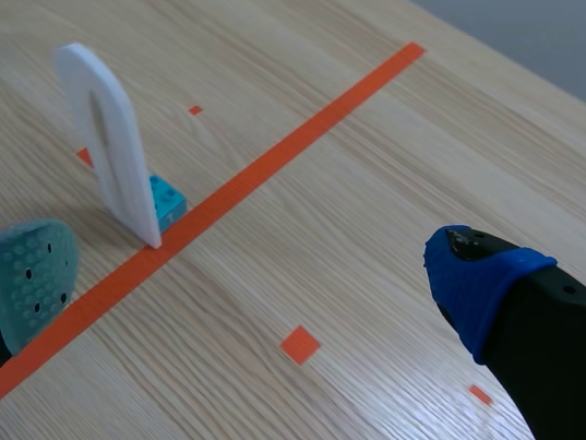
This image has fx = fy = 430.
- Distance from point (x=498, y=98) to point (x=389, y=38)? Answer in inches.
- Looks like 5.0 in.
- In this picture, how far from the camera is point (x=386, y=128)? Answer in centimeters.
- Somewhere near 38.5 cm.
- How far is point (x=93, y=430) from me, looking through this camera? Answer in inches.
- Roughly 9.3 in from the viewpoint.
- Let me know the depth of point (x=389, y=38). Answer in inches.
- 17.8 in or so.
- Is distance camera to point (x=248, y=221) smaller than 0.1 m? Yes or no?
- No.
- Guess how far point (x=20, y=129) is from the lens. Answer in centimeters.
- The camera is 33.6 cm from point (x=20, y=129).
